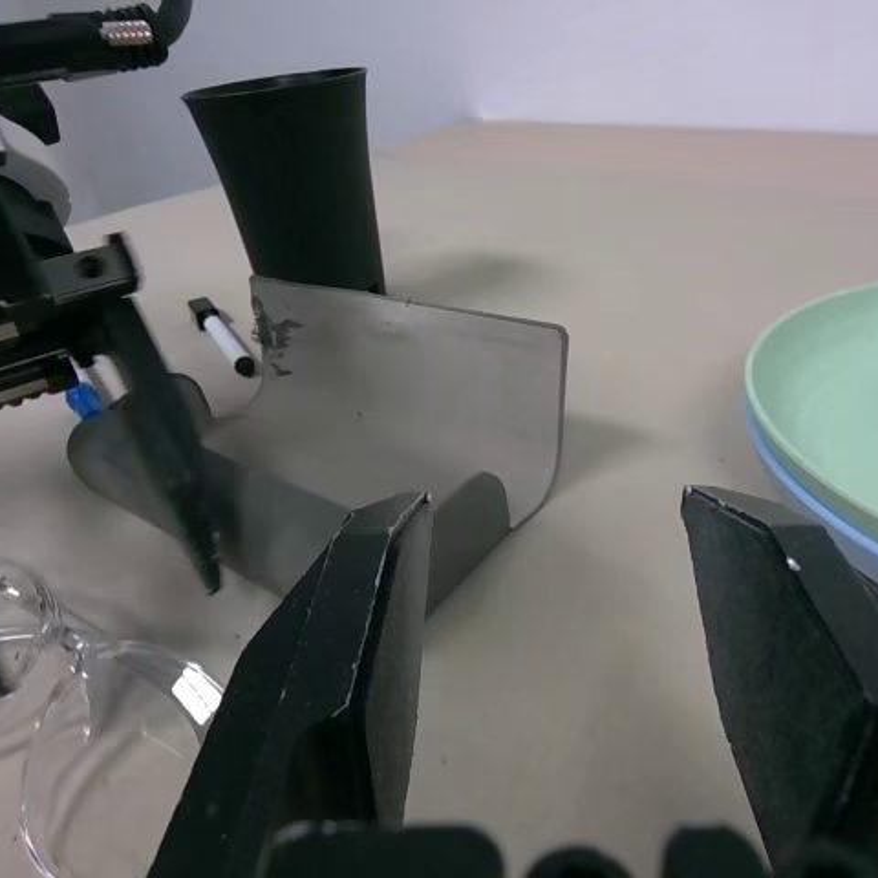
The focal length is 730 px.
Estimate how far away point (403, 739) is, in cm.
8.0
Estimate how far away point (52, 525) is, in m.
0.236
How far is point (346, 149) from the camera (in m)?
0.302
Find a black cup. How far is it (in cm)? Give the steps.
Pixel: (293, 174)
Opposite edges: (225, 192), (371, 179)
Apparent span = √((371 - 225)² + (192 - 179)²) = 147 px
Actual span ≈ 6.2 cm
Distance from the camera = focal length × actual span / apparent span = 730 × 6.2 / 147 = 30.8 cm
